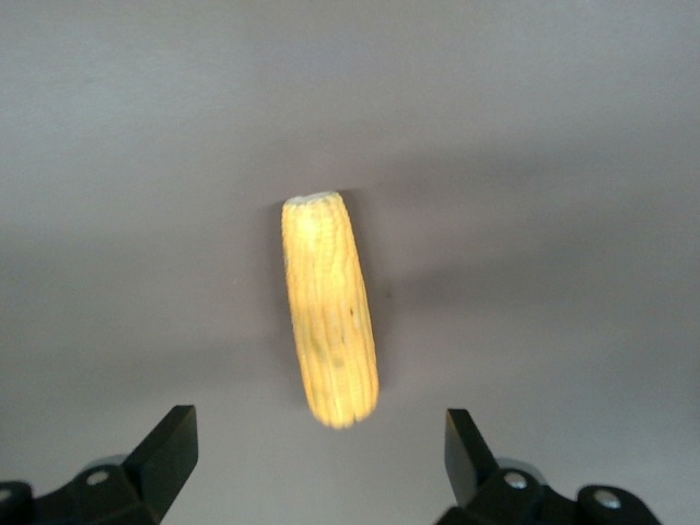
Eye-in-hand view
<question>Locate the corn and estimate the distance from the camera (millimeters).</question>
<answer>x=329, y=324, 251 mm</answer>
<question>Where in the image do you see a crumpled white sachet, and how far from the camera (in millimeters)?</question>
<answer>Crumpled white sachet not visible</answer>
<question>depth from camera for the point at x=128, y=350
Measure in millimeters. Just the number.</question>
<answer>297</answer>
<question>Give me the direct distance from the point at x=404, y=182 to the point at x=6, y=398. Measure in millimeters. Just the number.</question>
<answer>321</answer>
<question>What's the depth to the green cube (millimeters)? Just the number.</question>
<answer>Not visible</answer>
